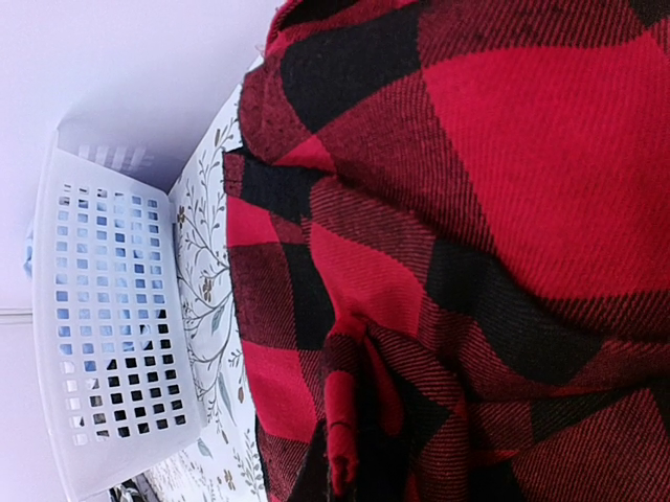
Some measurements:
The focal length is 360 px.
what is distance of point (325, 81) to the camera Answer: roughly 3.1 inches
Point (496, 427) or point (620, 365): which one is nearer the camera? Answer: point (620, 365)
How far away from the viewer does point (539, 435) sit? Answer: roughly 2.3 inches
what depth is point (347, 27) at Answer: roughly 2.9 inches
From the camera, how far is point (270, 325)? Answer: roughly 4.6 inches
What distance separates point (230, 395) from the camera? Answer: roughly 7.4 inches
